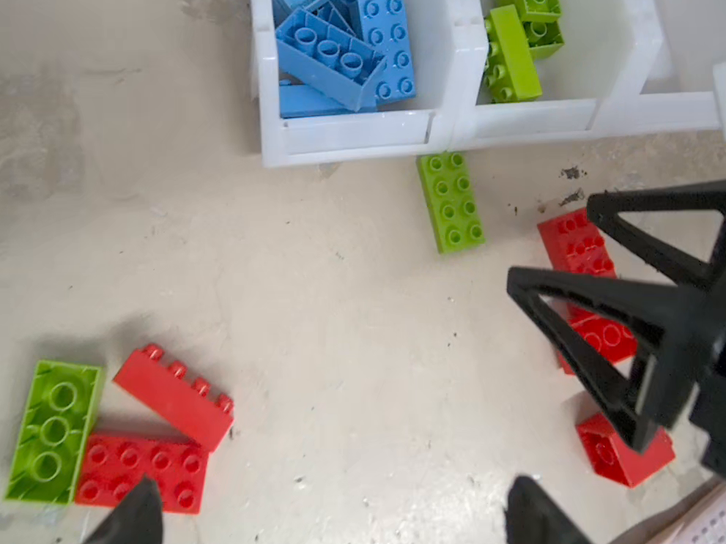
If the green lego at x=510, y=75 stays put, which way does the lime green studded plastic brick at x=61, y=410 go to reach it, right or left?
Answer:
Right.
Moving the green lego at x=510, y=75 toward the lime green studded plastic brick at x=61, y=410: up or down, as seen in the picture?
Answer:
Down.
